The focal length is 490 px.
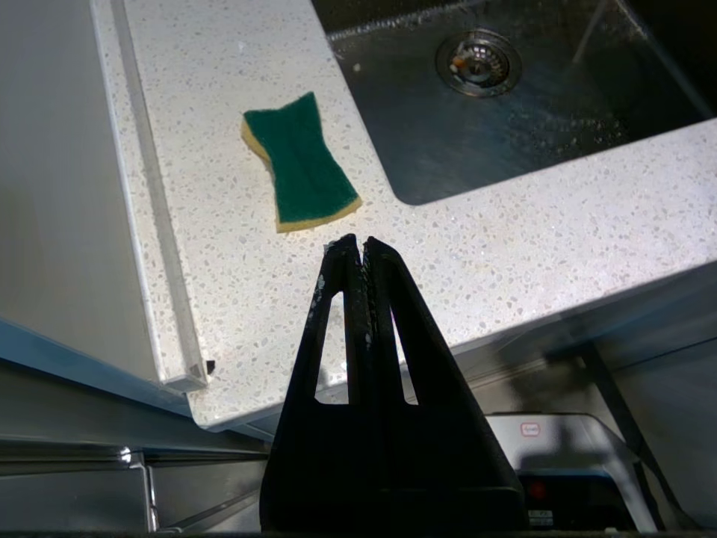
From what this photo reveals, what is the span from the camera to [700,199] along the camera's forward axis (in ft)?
1.07

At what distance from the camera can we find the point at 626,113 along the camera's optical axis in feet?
1.99

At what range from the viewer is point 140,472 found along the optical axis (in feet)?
1.02

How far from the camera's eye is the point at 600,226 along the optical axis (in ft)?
1.04

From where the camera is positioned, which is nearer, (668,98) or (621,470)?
(668,98)

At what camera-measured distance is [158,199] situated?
300mm

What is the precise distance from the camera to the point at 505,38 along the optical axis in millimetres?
662

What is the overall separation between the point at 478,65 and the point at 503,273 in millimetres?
434

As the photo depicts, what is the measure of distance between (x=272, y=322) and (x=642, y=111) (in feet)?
1.81

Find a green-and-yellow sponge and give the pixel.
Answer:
(300, 160)

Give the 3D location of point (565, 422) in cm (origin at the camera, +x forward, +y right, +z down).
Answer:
(83.3, 34.2, 25.6)

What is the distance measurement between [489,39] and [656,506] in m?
0.75

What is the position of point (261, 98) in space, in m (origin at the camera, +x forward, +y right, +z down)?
(0.350, -0.070, -0.124)

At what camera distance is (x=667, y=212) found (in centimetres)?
32.2

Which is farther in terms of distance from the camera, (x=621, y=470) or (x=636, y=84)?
(x=621, y=470)

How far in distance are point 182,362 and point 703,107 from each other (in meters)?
0.63

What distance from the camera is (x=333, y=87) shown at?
358mm
